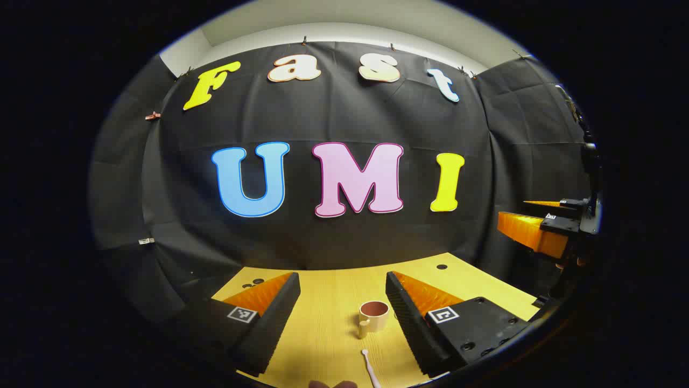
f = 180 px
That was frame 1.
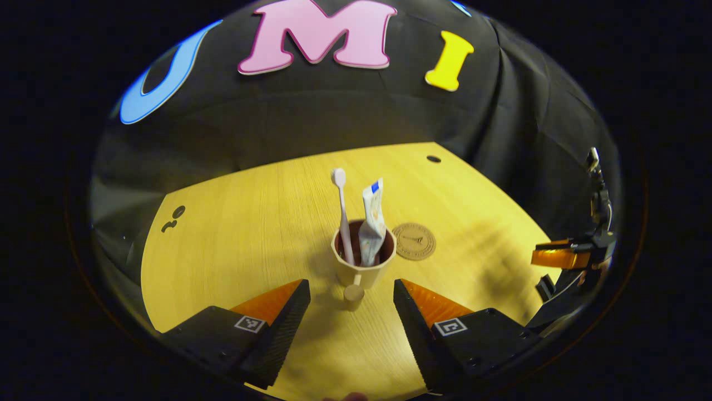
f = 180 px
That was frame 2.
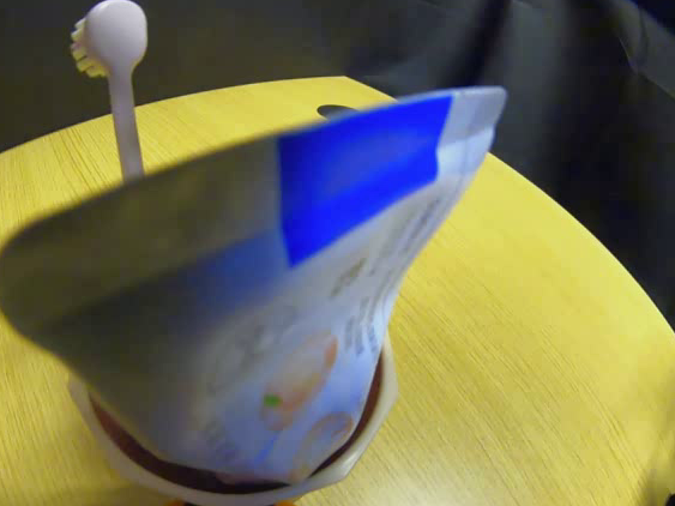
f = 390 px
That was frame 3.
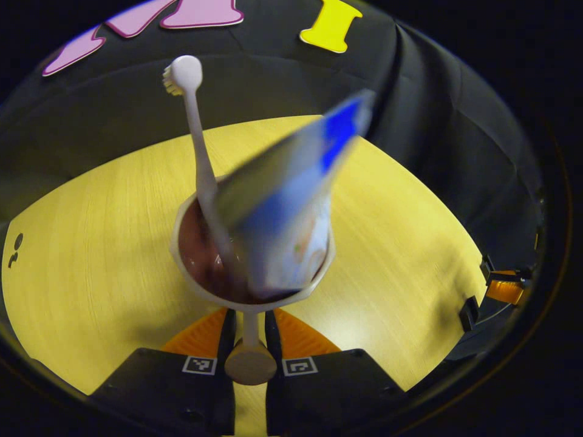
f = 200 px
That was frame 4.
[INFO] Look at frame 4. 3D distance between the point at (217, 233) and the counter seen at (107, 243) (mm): 238
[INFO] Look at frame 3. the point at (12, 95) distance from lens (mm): 237
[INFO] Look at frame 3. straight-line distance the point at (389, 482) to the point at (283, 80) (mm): 494
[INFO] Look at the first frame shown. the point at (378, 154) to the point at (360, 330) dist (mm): 655
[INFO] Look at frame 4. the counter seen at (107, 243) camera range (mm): 182
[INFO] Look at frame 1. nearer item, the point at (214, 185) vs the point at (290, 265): point at (214, 185)
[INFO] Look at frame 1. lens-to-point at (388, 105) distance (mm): 609
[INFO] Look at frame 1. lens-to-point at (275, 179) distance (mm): 605
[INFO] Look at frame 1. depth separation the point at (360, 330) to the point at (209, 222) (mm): 283
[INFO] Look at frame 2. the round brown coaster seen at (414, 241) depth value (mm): 320
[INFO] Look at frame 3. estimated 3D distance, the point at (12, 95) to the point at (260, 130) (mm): 244
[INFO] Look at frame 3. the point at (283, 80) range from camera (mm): 459
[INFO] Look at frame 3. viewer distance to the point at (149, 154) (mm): 300
